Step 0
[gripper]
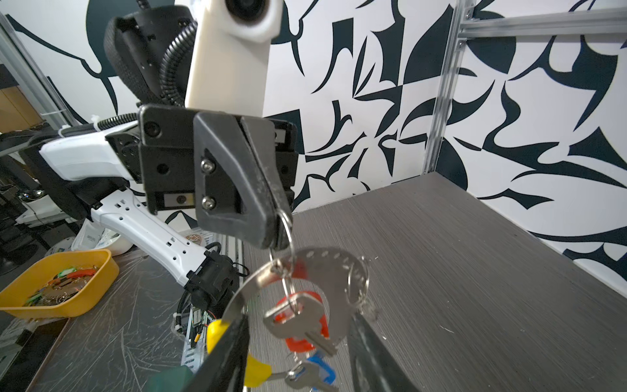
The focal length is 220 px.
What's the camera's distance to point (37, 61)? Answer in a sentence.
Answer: From the lens, point (37, 61) is about 45.3 cm away.
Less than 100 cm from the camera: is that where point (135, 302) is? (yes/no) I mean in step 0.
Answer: yes
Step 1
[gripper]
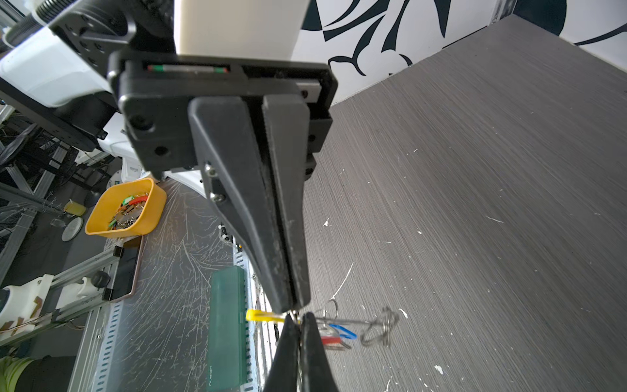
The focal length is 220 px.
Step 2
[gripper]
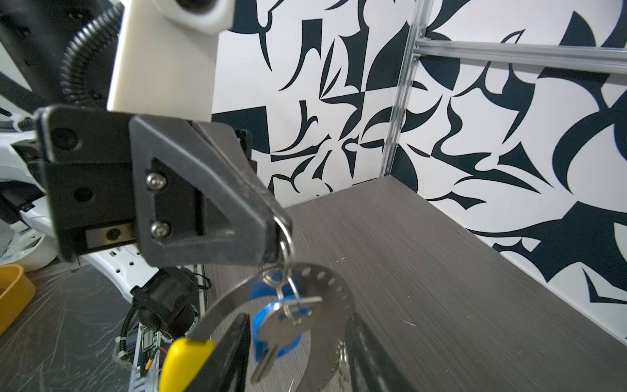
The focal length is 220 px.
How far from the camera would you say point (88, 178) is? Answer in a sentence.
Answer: The depth of point (88, 178) is 9.3 cm.
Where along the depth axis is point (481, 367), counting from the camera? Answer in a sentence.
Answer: In this image, the depth of point (481, 367) is roughly 38.3 cm.
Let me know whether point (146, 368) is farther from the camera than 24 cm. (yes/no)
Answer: yes
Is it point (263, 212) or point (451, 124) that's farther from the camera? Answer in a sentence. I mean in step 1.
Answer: Seen from the camera, of point (263, 212) and point (451, 124) the further one is point (451, 124).
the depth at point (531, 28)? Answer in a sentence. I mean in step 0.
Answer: Point (531, 28) has a depth from the camera of 45.8 cm.
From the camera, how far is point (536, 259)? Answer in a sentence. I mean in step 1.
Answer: The distance between the lens and point (536, 259) is 32.8 cm.
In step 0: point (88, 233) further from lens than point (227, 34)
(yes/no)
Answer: yes
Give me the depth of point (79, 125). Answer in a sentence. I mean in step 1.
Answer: Point (79, 125) has a depth from the camera of 30.6 cm.
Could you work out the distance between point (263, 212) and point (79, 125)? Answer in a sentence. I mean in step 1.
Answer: The actual distance between point (263, 212) and point (79, 125) is close to 38.0 cm.
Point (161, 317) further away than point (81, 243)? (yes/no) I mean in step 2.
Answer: yes
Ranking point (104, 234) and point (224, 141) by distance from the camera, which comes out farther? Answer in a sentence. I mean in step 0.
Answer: Out of point (104, 234) and point (224, 141), the one further from the camera is point (104, 234).
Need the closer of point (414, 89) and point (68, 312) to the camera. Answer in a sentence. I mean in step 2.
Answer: Of point (414, 89) and point (68, 312), the camera is closer to point (68, 312).
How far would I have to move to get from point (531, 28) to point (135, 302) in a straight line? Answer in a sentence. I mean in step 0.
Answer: The direct distance between point (531, 28) and point (135, 302) works out to 106.8 cm.
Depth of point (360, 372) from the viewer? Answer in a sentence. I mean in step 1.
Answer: The estimated depth of point (360, 372) from the camera is 34.1 cm.
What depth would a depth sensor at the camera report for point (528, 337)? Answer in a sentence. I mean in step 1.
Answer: Measured from the camera, point (528, 337) is 29.6 cm away.
